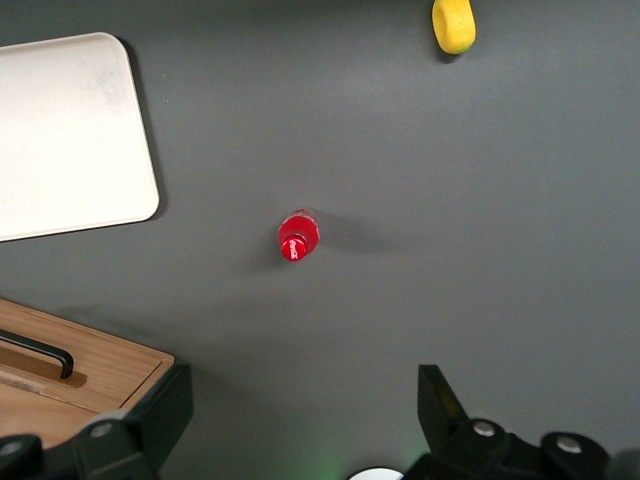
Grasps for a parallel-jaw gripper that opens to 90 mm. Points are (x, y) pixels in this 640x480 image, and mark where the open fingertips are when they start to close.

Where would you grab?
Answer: [[269, 252], [323, 226]]

